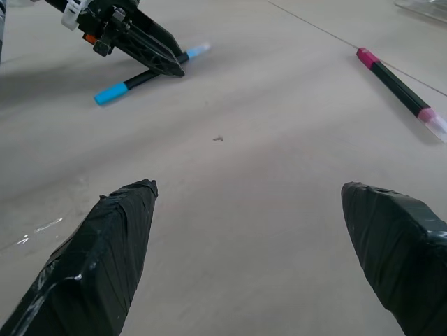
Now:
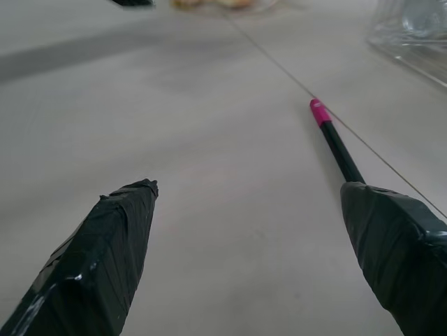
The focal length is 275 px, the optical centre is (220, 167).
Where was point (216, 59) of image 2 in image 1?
[260, 27]
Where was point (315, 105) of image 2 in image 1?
[363, 51]
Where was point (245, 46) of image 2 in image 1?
[284, 16]
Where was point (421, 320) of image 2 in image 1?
on the gripper
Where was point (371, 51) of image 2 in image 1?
[401, 12]
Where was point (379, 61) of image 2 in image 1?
[410, 19]
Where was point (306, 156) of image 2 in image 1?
[362, 90]
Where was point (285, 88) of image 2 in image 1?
[329, 44]
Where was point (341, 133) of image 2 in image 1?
[389, 72]
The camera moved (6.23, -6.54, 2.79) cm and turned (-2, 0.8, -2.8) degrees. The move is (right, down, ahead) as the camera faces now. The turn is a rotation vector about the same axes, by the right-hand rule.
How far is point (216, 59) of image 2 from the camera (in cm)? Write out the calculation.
Match in image 1: (260, 27)
Lens distortion: small
Corrected for the turn = (260, 27) rotated by (2, -0.8, 2.8) degrees = (264, 17)
Shift in x = 264 - 216 = 48 px
Pixels from centre = 264 - 220 = 44 px
Depth = (focal length * move right - pixels from centre * move ahead) / shift = (275 * 6.23 - 44 * 2.79) / 48 = (1713.25 - 122.76) / 48 = 1590.49 / 48 = 33.1 cm
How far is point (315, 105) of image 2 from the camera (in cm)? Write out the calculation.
Match in image 1: (363, 51)
Lens distortion: small
Corrected for the turn = (363, 51) rotated by (2, -0.8, 2.8) degrees = (366, 48)
Shift in y = 48 - 105 = -57 px
Pixels from centre = 48 - 167 = -119 px
Depth = (focal length * move down - pixels from centre * move ahead) / shift = (275 * (-6.54) - (-119) * 2.79) / (-57) = (-1798.5 - (-332.01)) / (-57) = -1466.49 / (-57) = 25.7 cm
